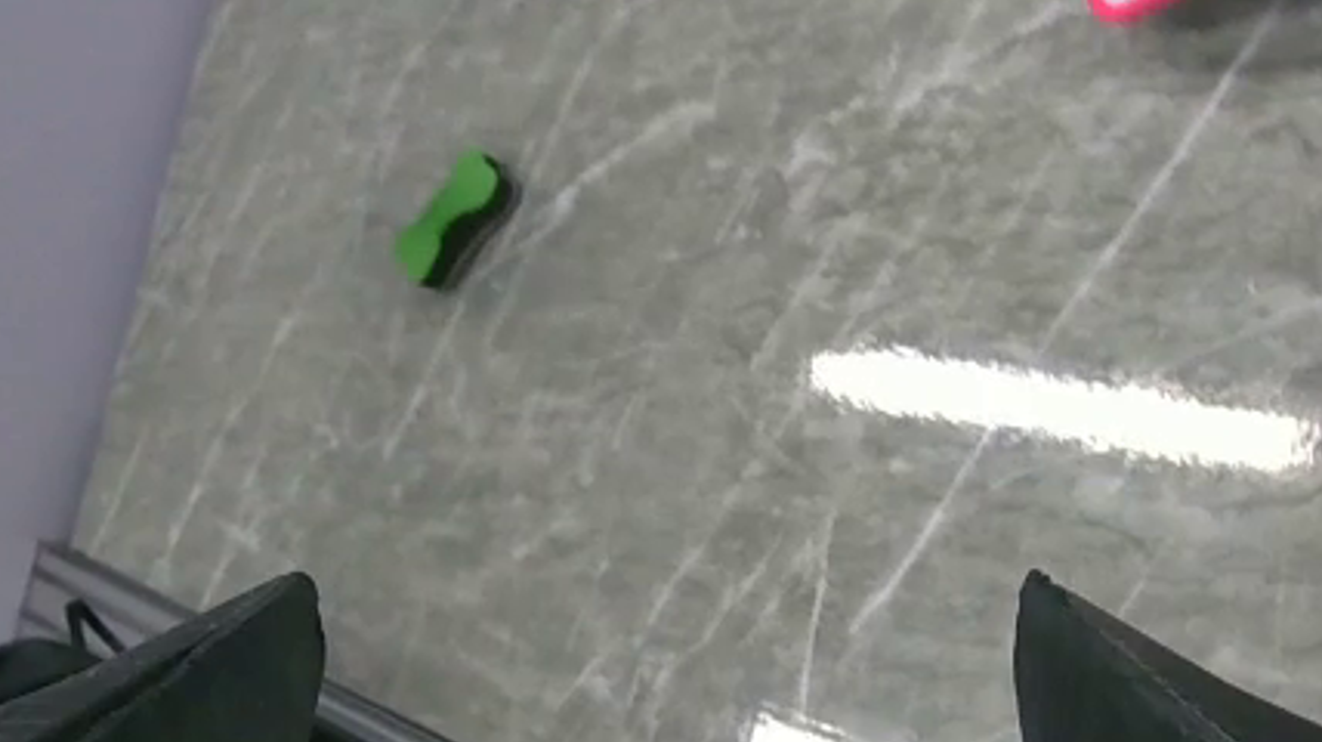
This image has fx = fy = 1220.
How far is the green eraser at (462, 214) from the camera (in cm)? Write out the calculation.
Actual size: about 7.2 cm
Edges: (413, 277), (499, 168)
Size in pixels = sqrt((499 - 413)^2 + (277 - 168)^2) = 139 px
Distance = focal length * actual size / size in pixels = 1220 * 7.2 / 139 = 63.2 cm
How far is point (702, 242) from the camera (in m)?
0.536
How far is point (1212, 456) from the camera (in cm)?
39.3
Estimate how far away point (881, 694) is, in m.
0.449
